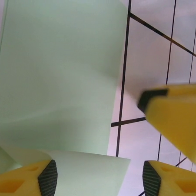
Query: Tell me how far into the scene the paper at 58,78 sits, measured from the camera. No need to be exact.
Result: 11 cm
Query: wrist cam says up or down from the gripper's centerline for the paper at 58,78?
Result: Up
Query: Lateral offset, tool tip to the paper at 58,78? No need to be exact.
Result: Left 3 cm
